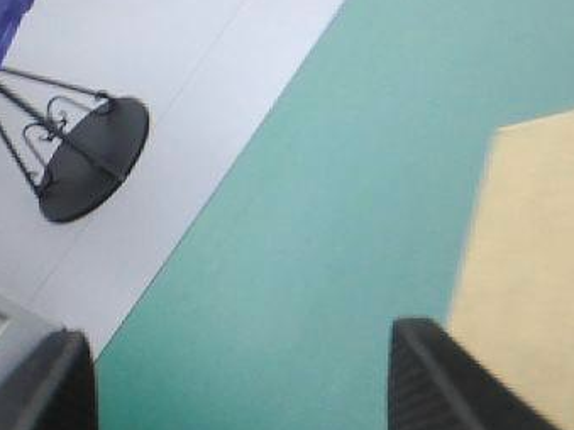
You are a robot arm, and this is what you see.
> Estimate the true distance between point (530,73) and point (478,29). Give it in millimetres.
74 millimeters
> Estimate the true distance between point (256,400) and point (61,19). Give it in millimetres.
2801 millimeters
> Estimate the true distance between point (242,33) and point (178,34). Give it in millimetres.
300 millimeters
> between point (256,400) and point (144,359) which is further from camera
point (144,359)
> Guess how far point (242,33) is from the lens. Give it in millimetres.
2298 millimeters
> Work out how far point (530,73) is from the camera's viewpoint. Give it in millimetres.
598 millimeters
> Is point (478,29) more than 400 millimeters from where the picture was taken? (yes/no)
yes
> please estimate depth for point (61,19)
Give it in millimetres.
3120 millimeters
